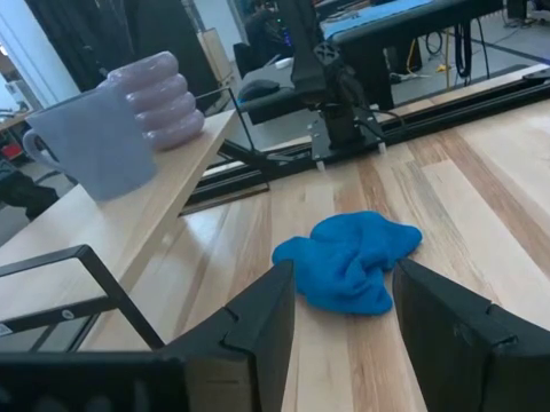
Q: Should someone behind the camera, looking the same way, grab the lilac mug located at (x=159, y=97) with their right or left hand to avoid reaching across their body?
A: Left.
Q: Which answer, left or right, is the mistaken side of the gripper where the grey-blue mug located at (x=94, y=144) sits in the camera view?
A: Right.
